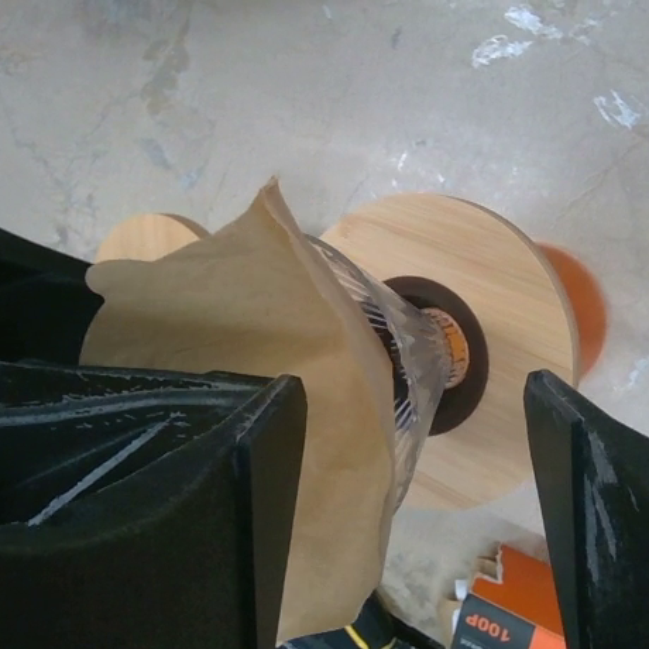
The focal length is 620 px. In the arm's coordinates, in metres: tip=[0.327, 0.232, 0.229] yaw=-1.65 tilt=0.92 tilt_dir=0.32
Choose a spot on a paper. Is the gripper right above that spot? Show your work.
Paper: at (236, 306)
Where the gripper would land: (503, 424)
Error right in the picture ≈ -0.047 m
Error up in the picture ≈ 0.037 m
Picture right, in the arm's axes = (cos(yaw), sin(yaw)) = (cos(-1.65), sin(-1.65)) = (-0.079, -0.997)
Picture up, in the arm's axes = (-sin(yaw), cos(yaw)) = (0.997, -0.079)
Move = error right × picture right + error up × picture up = -0.047 × (-0.079, -0.997) + 0.037 × (0.997, -0.079) = (0.041, 0.044) m
New position = tip + move = (0.327, 0.232) + (0.041, 0.044) = (0.368, 0.276) m
Distance to move = √(0.041² + 0.044²) = 0.060 m
Lined up (within 0.02 m)? 0.060 ≥ 0.02, so no
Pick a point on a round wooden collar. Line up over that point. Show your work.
Round wooden collar: at (432, 236)
Where the gripper would land: (503, 424)
Error right in the picture ≈ -0.023 m
Error up in the picture ≈ 0.066 m
Picture right, in the arm's axes = (cos(yaw), sin(yaw)) = (cos(-1.65), sin(-1.65)) = (-0.079, -0.997)
Picture up, in the arm's axes = (-sin(yaw), cos(yaw)) = (0.997, -0.079)
Move = error right × picture right + error up × picture up = -0.023 × (-0.079, -0.997) + 0.066 × (0.997, -0.079) = (0.068, 0.018) m
New position = tip + move = (0.327, 0.232) + (0.068, 0.018) = (0.395, 0.250) m
Distance to move = √(0.068² + 0.018²) = 0.070 m
Lined up before moving (within 0.02 m)? 0.070 ≥ 0.02, so no
